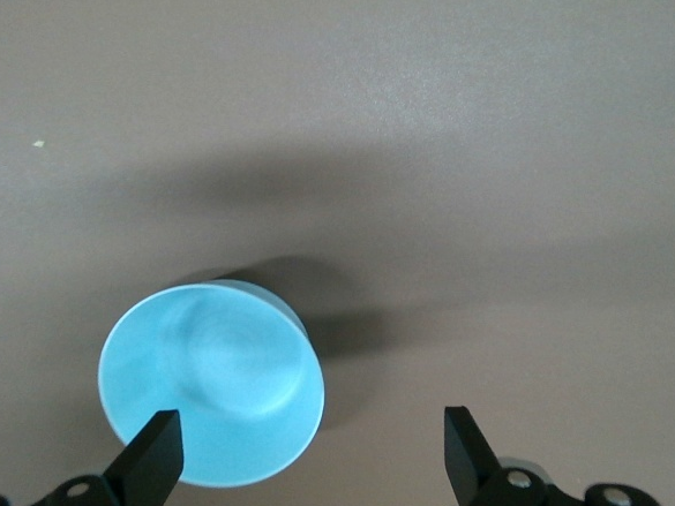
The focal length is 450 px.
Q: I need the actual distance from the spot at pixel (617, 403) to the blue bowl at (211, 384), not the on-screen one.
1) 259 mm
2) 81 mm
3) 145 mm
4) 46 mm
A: 1) 259 mm
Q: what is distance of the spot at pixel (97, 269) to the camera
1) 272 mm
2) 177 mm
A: 1) 272 mm
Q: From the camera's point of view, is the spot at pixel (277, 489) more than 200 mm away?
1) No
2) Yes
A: 2) Yes
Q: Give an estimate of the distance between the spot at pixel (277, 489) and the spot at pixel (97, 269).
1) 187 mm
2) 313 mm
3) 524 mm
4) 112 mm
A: 1) 187 mm
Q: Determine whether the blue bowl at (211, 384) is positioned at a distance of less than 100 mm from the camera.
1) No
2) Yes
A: 1) No
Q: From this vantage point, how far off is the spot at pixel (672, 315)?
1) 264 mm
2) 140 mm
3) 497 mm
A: 1) 264 mm
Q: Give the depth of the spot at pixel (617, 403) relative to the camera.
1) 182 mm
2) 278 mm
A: 2) 278 mm
